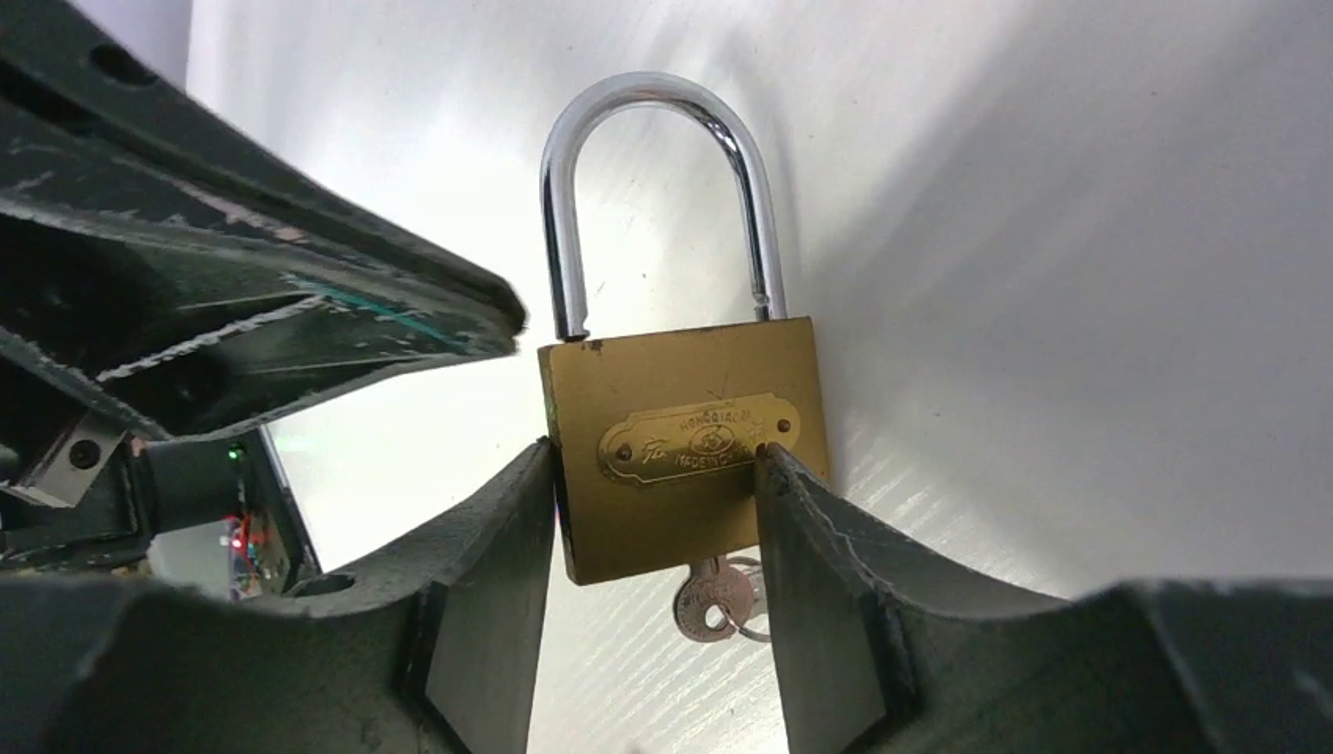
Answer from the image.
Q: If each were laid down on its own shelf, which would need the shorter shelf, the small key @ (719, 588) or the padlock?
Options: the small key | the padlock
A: the small key
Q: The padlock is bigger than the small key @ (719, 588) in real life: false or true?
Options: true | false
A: true
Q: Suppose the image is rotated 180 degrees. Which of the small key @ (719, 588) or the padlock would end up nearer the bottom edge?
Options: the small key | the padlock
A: the padlock
